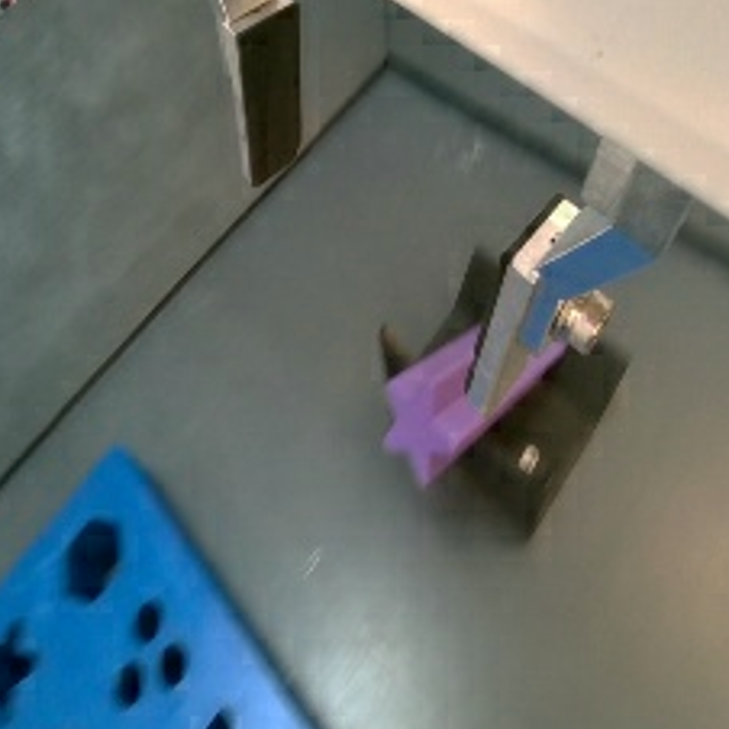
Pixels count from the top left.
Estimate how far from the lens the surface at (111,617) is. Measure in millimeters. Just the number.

298

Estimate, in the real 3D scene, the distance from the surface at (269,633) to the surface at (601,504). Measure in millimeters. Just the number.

225

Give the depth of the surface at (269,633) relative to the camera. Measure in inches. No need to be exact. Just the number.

13

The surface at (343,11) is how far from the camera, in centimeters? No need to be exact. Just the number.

50

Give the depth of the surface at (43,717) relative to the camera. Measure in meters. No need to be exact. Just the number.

0.28

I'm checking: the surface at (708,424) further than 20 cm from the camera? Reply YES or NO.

YES

